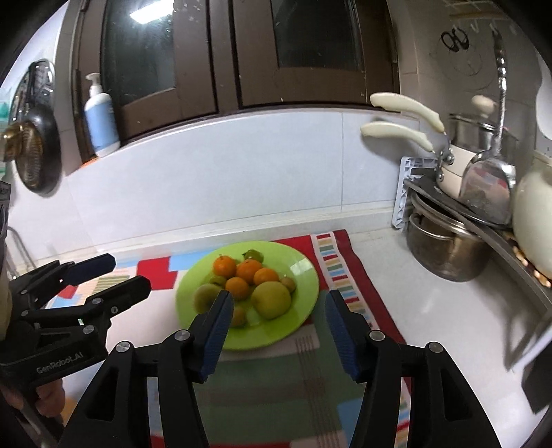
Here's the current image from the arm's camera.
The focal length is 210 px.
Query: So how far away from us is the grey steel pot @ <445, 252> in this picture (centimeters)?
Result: 27.2 cm.
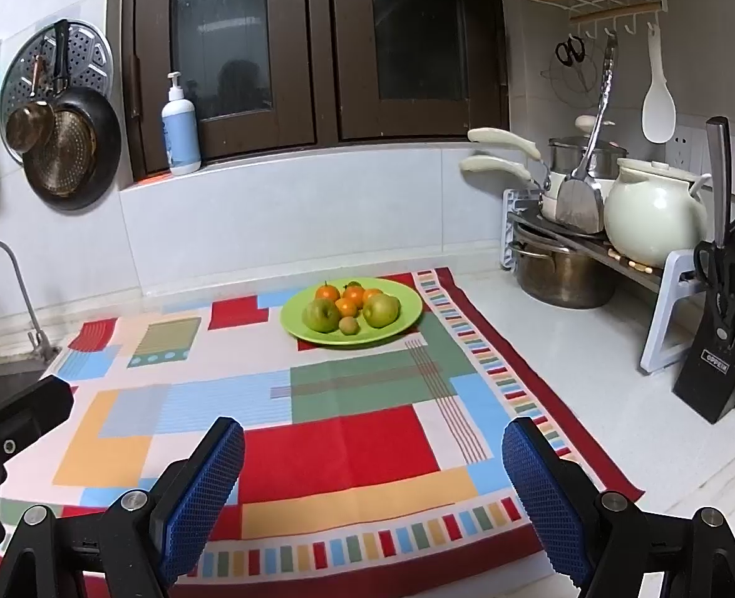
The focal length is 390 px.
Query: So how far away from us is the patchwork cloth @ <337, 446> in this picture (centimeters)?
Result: 36.4 cm.
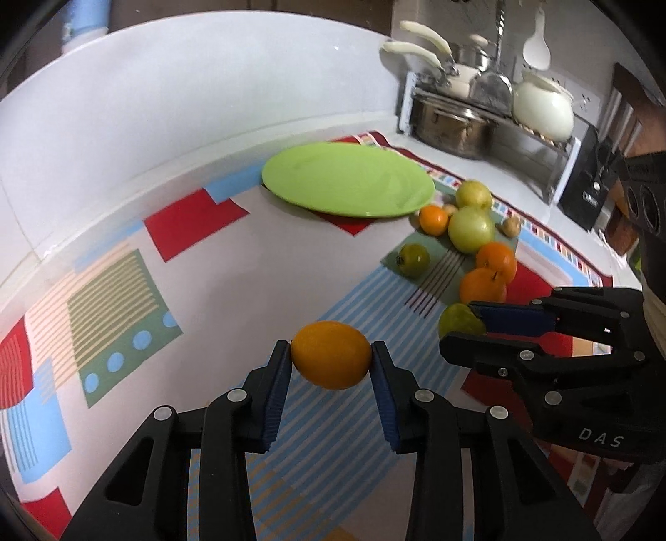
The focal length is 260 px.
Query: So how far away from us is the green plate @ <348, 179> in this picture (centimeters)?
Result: 31.7 cm.
